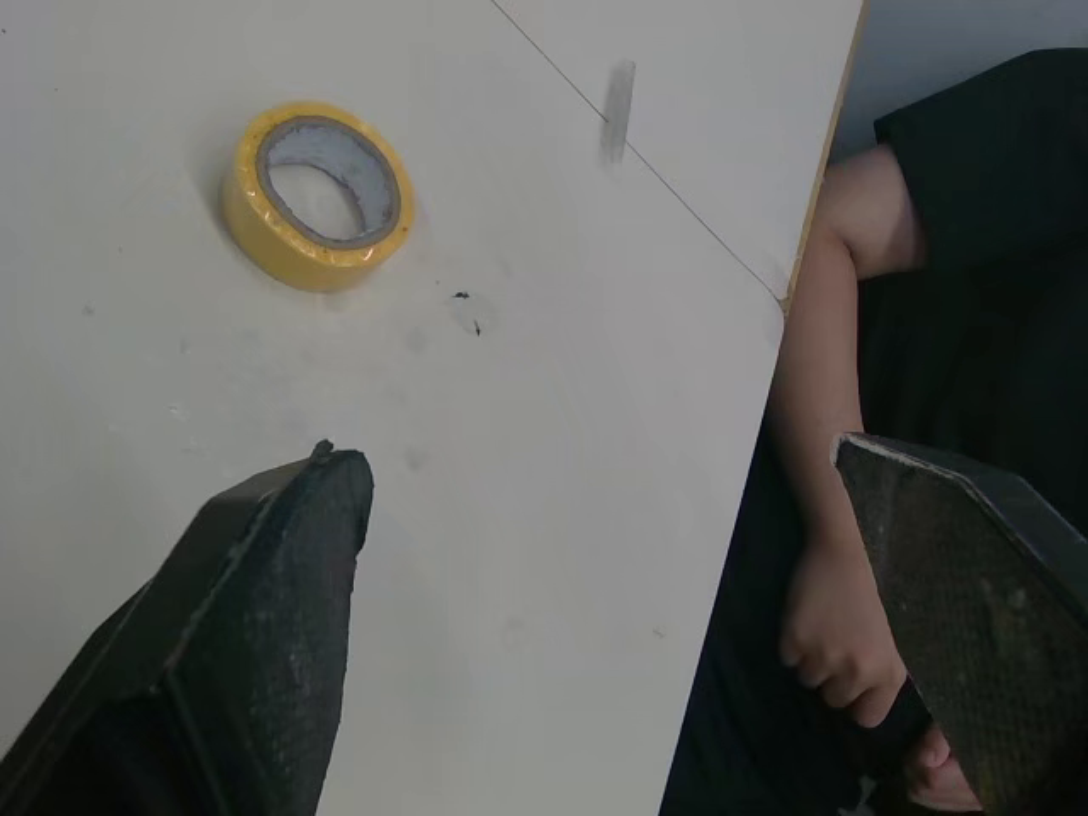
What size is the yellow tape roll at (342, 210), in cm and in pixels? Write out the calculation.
Actual span ≈ 4.6 cm
Edge pixels: (234, 156), (403, 241)
Span in pixels = sqrt((403 - 234)^2 + (241 - 156)^2) = 189 px
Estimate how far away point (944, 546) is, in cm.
7.5
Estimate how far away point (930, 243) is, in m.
0.476
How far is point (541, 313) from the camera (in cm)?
23.9
